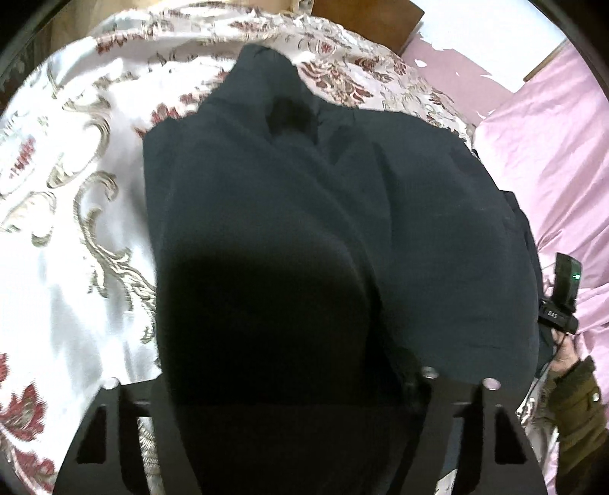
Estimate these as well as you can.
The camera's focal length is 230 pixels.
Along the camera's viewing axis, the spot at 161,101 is 15.1 centimeters out.
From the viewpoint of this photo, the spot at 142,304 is 10.7 centimeters away.
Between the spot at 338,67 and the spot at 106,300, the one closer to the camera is the spot at 106,300.
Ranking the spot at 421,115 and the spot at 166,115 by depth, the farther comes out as the spot at 421,115.
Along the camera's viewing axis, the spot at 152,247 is 11.2 centimeters out.
